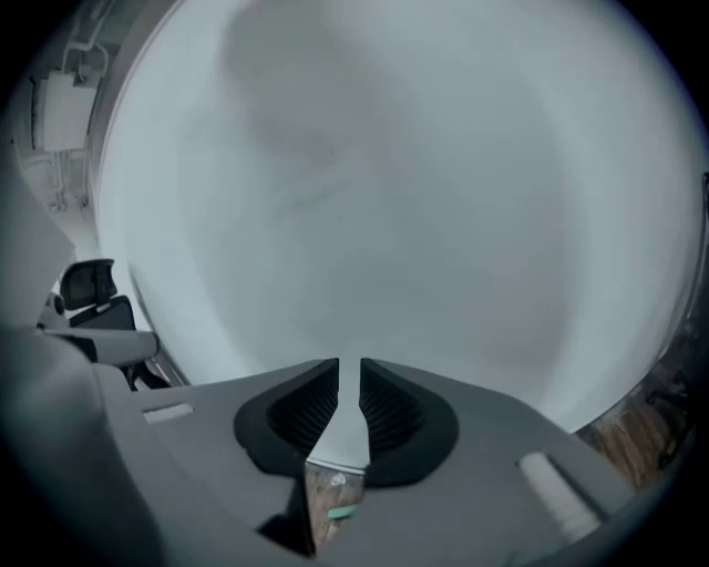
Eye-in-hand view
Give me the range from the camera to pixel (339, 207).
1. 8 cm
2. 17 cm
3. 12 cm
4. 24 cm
2
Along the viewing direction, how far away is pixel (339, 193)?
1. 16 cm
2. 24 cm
1
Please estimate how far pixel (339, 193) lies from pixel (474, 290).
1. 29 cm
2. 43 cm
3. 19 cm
3
